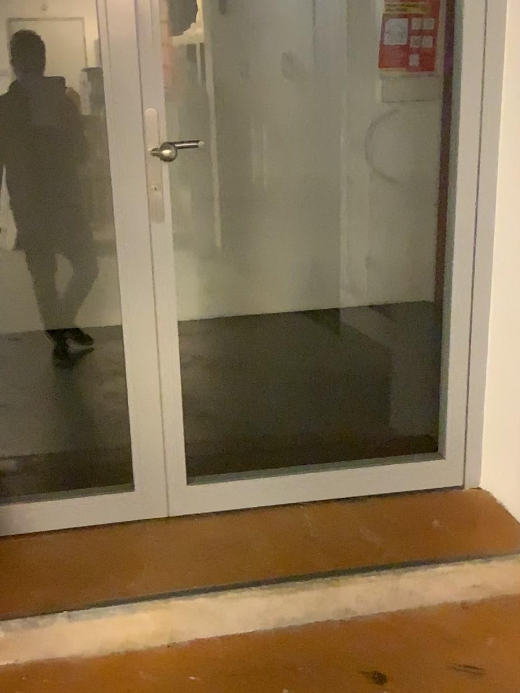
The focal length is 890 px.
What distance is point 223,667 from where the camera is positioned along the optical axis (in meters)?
2.10

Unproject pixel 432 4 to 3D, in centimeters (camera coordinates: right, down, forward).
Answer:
(86, -171, 453)

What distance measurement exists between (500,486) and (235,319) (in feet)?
7.88

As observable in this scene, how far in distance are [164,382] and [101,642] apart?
0.69m

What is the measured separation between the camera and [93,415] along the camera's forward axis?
346 cm

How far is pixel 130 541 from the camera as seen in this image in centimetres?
246

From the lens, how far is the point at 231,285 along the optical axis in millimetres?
4710

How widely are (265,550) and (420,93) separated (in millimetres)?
3009

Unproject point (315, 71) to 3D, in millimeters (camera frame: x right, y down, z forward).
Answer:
(275, -1371, 4469)

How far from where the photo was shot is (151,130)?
2.23 meters

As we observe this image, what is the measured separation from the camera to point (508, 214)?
2.36m

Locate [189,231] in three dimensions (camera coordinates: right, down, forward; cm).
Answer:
(-36, -60, 459)

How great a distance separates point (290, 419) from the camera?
325 centimetres

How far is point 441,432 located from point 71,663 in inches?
49.8

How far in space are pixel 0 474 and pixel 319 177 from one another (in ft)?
8.07

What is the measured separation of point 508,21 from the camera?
228cm

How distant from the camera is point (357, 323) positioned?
15.9ft

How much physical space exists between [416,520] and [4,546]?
1.16 meters
